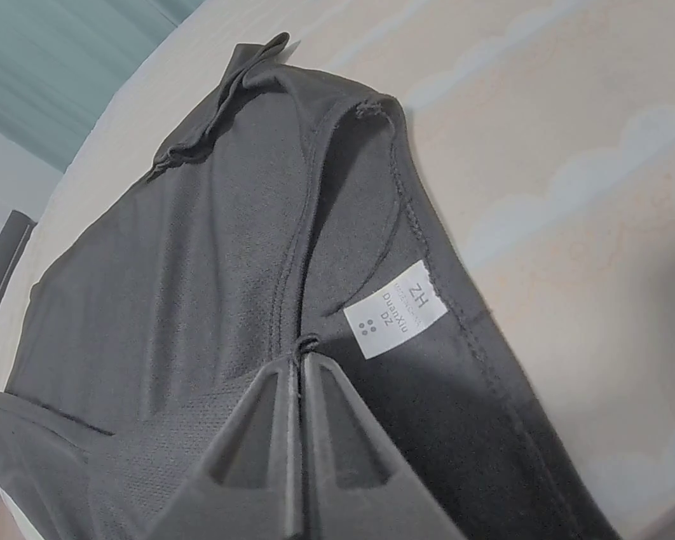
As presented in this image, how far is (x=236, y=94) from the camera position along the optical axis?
0.214 meters

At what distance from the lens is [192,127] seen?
0.779 feet

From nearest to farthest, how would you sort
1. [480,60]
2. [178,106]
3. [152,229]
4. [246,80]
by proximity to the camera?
[480,60] → [246,80] → [152,229] → [178,106]

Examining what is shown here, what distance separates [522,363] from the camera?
8.4 cm

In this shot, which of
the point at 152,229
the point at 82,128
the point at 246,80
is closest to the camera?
the point at 246,80

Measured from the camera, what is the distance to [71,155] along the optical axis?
1840 mm

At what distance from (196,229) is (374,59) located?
0.492 ft

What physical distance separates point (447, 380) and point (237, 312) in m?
0.089

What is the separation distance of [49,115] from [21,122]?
0.937 ft

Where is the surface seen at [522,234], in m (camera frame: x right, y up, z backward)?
(0.056, 0.009, -0.095)

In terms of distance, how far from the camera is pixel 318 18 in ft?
0.740

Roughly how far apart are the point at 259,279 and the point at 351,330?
0.166ft

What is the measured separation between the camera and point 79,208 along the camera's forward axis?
46.2 cm

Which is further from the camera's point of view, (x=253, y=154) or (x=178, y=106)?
(x=178, y=106)

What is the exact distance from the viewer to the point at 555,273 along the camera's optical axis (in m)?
0.086

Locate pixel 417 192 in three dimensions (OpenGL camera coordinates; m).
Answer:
(0.030, 0.027, -0.118)

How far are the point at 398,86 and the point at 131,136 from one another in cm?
49.3

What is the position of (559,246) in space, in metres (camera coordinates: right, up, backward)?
(0.064, 0.004, -0.087)

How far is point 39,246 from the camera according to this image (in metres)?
0.600

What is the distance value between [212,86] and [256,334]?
301 millimetres

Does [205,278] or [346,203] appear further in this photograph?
[205,278]

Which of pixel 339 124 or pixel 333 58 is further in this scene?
pixel 333 58

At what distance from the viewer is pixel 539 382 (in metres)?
0.080
